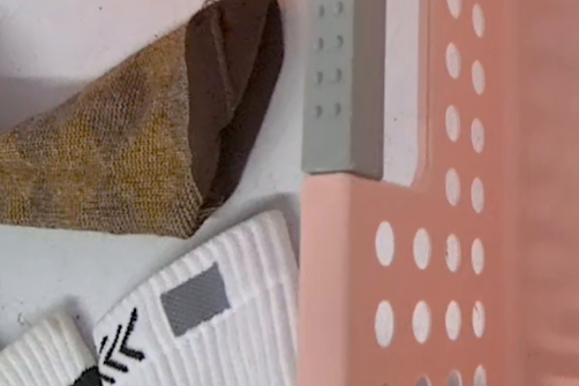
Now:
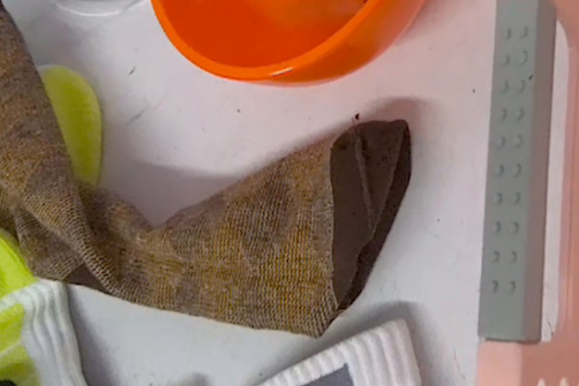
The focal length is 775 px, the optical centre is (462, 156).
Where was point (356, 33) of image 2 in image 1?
out of view
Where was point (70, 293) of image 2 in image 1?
out of view
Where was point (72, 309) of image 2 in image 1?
out of view
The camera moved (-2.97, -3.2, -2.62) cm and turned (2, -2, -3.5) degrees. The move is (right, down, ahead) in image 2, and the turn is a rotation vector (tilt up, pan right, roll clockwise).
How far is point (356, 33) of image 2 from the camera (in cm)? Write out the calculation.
Match in image 1: out of view, so can't triangulate
Estimated depth ≈ 24.3 cm
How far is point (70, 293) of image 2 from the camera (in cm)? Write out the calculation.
Match in image 1: out of view, so can't triangulate
Estimated depth ≈ 33.9 cm
